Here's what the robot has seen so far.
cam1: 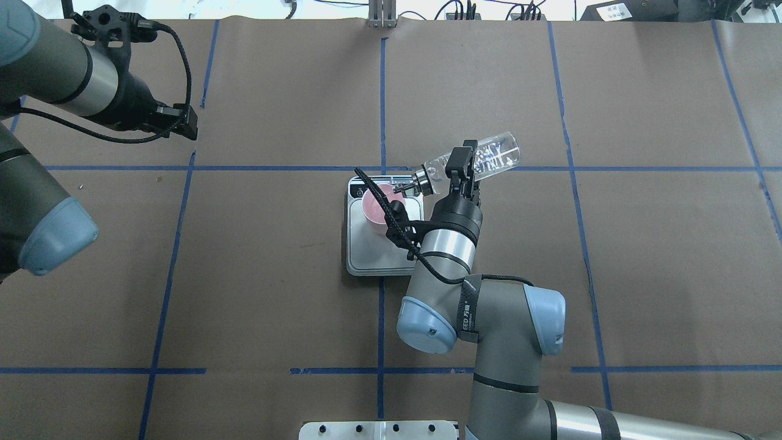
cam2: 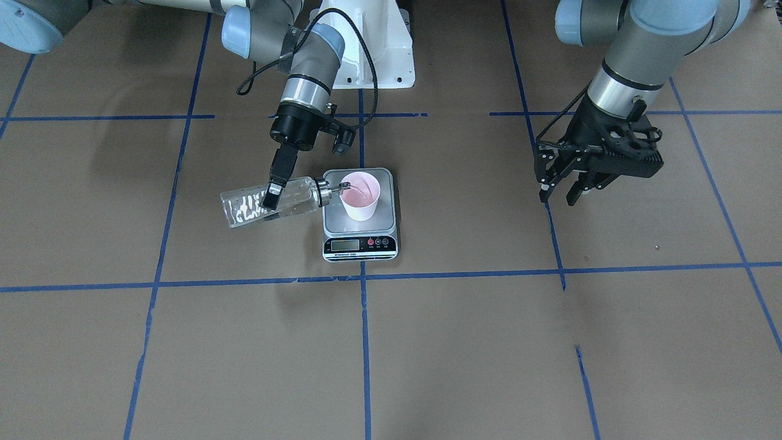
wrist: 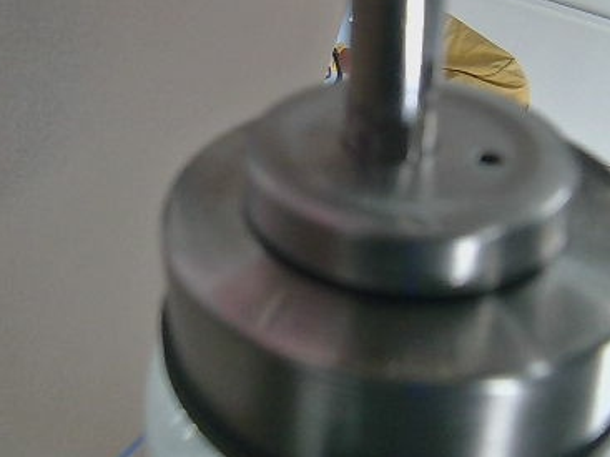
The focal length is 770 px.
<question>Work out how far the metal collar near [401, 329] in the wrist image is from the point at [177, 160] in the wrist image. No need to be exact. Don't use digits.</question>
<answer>two hundred ninety-three millimetres</answer>
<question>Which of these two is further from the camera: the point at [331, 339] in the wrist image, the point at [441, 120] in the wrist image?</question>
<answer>the point at [441, 120] in the wrist image</answer>
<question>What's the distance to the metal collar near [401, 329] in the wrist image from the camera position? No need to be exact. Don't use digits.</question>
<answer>one hundred thirty-two millimetres</answer>
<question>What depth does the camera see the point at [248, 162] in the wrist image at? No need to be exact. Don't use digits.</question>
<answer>one hundred fifty-one millimetres</answer>
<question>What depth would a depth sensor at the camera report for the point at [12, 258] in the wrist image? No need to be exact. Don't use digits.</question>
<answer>three hundred two millimetres</answer>
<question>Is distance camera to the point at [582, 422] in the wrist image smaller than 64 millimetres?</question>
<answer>no</answer>
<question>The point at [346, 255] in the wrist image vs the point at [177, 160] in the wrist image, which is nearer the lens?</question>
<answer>the point at [346, 255] in the wrist image</answer>
